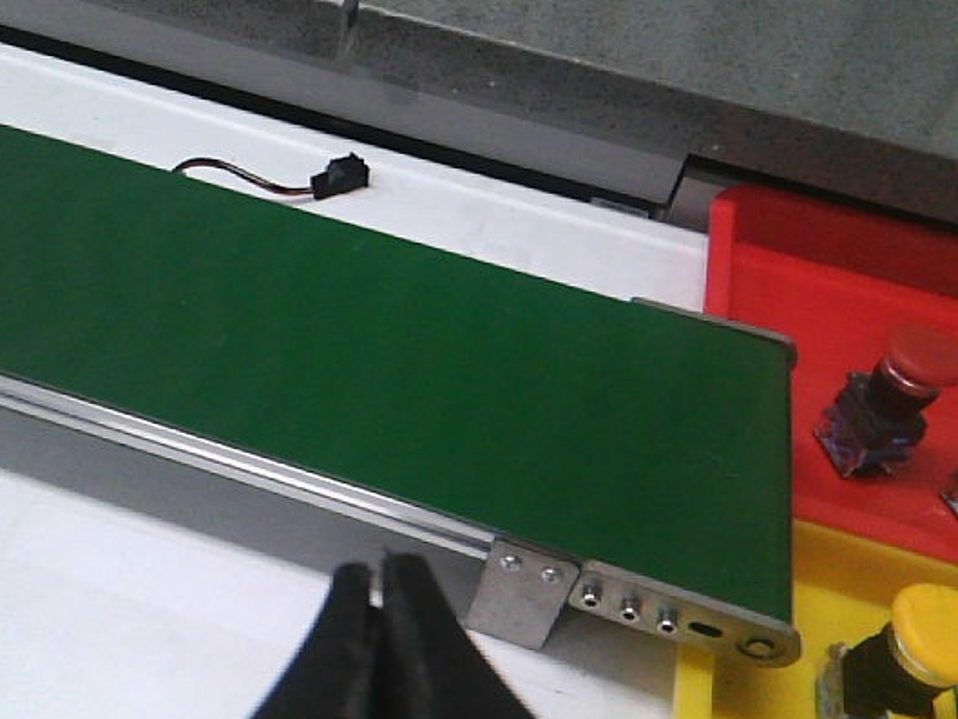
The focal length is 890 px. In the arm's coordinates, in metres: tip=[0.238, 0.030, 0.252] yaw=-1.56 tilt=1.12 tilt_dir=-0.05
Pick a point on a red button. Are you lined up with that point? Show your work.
Red button: pixel (924, 352)
Spot straight below the gripper: below the image
Error right in the image: about 0.265 m
Error up in the image: about 0.233 m
Image right, in the arm's axes = (cos(yaw), sin(yaw)) = (cos(-1.56), sin(-1.56)) = (0.011, -1.000)
Image up, in the arm's axes = (-sin(yaw), cos(yaw)) = (1.000, 0.011)
Move = error right * image right + error up * image up = 0.265 * (0.011, -1.000) + 0.233 * (1.000, 0.011) = (0.236, -0.262) m
Goal = tip + move = (0.238, 0.030) + (0.236, -0.262) = (0.474, -0.232) m
Length of the move = sqrt(0.236^2 + (-0.262)^2) = 0.353 m
Lined up (within 0.02 m)? 0.353 >= 0.02, so no
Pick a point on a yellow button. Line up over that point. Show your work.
Yellow button: pixel (928, 605)
Spot straight below the gripper: below the image
Error right in the image: about 0.213 m
Error up in the image: about 0.106 m
Image right, in the arm's axes = (cos(yaw), sin(yaw)) = (cos(-1.56), sin(-1.56)) = (0.011, -1.000)
Image up, in the arm's axes = (-sin(yaw), cos(yaw)) = (1.000, 0.011)
Move = error right * image right + error up * image up = 0.213 * (0.011, -1.000) + 0.106 * (1.000, 0.011) = (0.108, -0.212) m
Goal = tip + move = (0.238, 0.030) + (0.108, -0.212) = (0.346, -0.182) m
Length of the move = sqrt(0.108^2 + (-0.212)^2) = 0.238 m
Lined up before moving (within 0.02 m)? 0.238 >= 0.02, so no
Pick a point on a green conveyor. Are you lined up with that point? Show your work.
Green conveyor: pixel (582, 424)
Spot straight below the gripper: below the image
Error right in the image: about 0.101 m
Error up in the image: about 0.187 m
Image right, in the arm's axes = (cos(yaw), sin(yaw)) = (cos(-1.56), sin(-1.56)) = (0.011, -1.000)
Image up, in the arm's axes = (-sin(yaw), cos(yaw)) = (1.000, 0.011)
Move = error right * image right + error up * image up = 0.101 * (0.011, -1.000) + 0.187 * (1.000, 0.011) = (0.188, -0.099) m
Goal = tip + move = (0.238, 0.030) + (0.188, -0.099) = (0.426, -0.069) m
Length of the move = sqrt(0.188^2 + (-0.099)^2) = 0.212 m
Lined up (within 0.02 m)? 0.212 >= 0.02, so no
